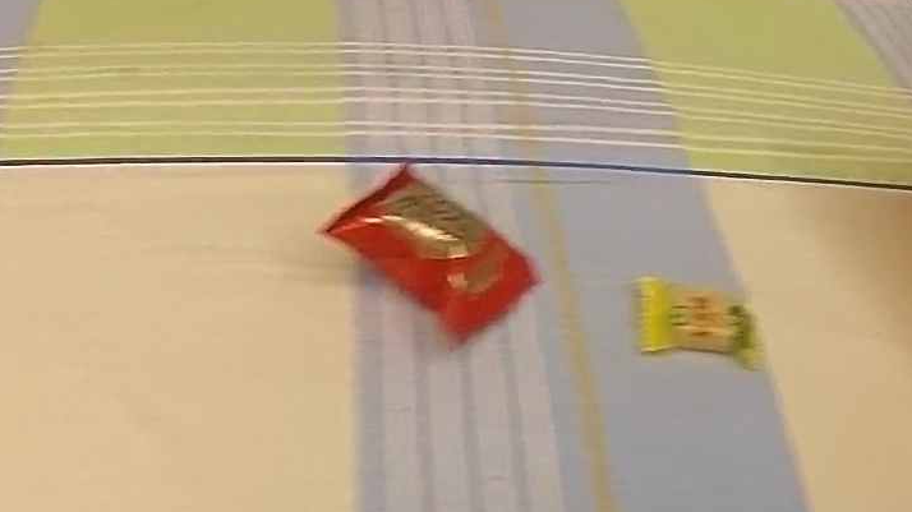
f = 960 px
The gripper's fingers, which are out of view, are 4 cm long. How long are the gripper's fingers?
The gripper's fingers are 4 cm long.
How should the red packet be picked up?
Gently, without crushing it
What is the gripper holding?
No gripper is visible, so I can't see it holding anything.
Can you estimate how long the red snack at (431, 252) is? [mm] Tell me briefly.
Taking its longest dimension, the red snack at (431, 252) measures about 63 mm.
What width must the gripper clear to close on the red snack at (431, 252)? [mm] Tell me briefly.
To grasp the red snack at (431, 252), the gripper must open about 36 mm.
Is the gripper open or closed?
The gripper isn't in view, so I can't tell.
